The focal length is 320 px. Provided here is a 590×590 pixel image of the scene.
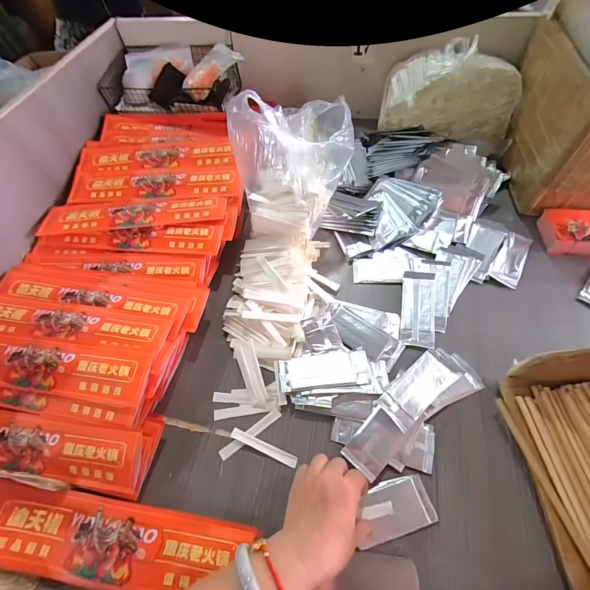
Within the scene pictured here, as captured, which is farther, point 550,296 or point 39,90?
point 39,90

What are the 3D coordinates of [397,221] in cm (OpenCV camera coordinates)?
(18.3, -13.1, 57.0)

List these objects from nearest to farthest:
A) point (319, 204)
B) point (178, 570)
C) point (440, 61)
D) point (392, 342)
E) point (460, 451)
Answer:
point (178, 570), point (460, 451), point (392, 342), point (319, 204), point (440, 61)

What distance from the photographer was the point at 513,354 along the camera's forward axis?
460 mm

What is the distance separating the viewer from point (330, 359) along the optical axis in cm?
46.2

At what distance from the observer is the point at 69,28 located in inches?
49.73

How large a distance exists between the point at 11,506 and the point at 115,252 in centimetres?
37.1

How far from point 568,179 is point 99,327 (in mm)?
768

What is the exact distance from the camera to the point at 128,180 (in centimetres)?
60.8

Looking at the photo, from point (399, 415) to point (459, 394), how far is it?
98mm

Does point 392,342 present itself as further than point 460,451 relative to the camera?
Yes

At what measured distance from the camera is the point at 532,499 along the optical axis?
0.369m

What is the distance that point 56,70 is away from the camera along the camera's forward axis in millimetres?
579

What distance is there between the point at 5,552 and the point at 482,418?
593 millimetres

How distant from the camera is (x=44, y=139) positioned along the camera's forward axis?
587 millimetres

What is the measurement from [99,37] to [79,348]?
646mm

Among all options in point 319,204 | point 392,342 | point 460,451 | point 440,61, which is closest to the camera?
point 460,451

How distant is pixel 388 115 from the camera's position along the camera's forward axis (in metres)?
0.682

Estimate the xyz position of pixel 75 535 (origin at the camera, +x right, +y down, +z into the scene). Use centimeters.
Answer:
(-25.2, 27.6, 36.6)

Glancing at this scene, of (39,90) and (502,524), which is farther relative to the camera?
(39,90)

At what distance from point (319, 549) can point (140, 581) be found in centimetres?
20.7

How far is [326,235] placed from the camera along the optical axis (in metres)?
0.598

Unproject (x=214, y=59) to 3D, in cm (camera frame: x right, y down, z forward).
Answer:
(-16.8, -49.5, 67.1)
